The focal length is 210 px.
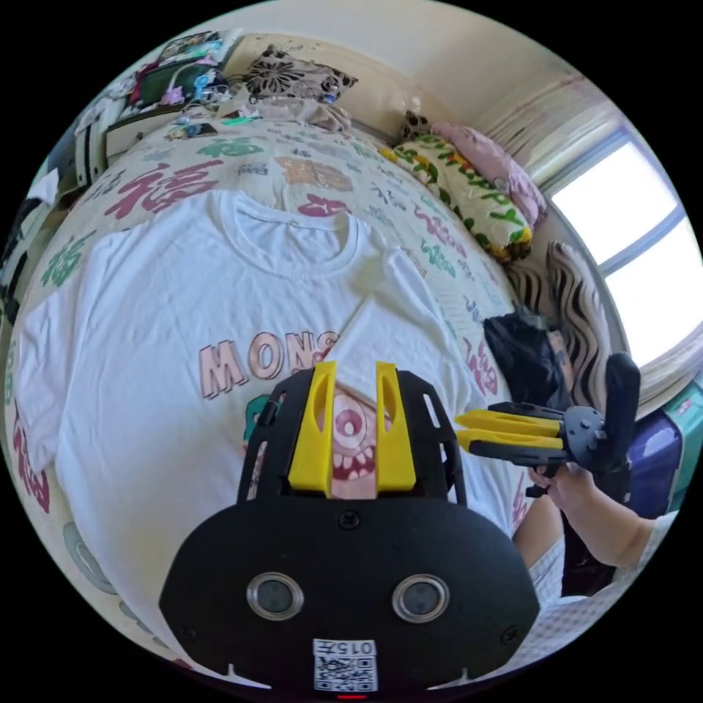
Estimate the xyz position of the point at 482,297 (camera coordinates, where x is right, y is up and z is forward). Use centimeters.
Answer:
(35.4, 17.1, 49.2)

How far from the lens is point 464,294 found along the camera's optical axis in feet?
1.41

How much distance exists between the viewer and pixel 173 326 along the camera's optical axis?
13.9 cm

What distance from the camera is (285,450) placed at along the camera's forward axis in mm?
70

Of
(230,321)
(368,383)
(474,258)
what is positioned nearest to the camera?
(230,321)

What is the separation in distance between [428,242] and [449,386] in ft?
1.21

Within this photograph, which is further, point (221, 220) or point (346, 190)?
point (346, 190)

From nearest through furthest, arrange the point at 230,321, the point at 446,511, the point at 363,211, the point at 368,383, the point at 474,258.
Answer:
the point at 446,511 → the point at 230,321 → the point at 368,383 → the point at 363,211 → the point at 474,258

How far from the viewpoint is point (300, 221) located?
26.0 cm

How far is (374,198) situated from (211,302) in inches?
18.39

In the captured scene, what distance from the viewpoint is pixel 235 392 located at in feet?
0.51

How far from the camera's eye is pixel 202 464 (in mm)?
121

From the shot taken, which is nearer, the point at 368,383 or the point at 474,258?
the point at 368,383

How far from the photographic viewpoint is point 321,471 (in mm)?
64

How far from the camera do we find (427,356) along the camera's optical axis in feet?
0.94

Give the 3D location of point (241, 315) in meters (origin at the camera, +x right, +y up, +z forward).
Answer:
(-0.109, 0.042, 0.177)

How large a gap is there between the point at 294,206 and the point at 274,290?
0.621 feet

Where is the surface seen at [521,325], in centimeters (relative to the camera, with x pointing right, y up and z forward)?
(44.3, 9.0, 43.8)

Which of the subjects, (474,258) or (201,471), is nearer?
(201,471)

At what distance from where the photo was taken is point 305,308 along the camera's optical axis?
217 mm

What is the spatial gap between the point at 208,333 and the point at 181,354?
31mm

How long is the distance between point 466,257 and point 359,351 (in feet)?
1.90

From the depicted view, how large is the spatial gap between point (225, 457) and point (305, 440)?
0.11 m
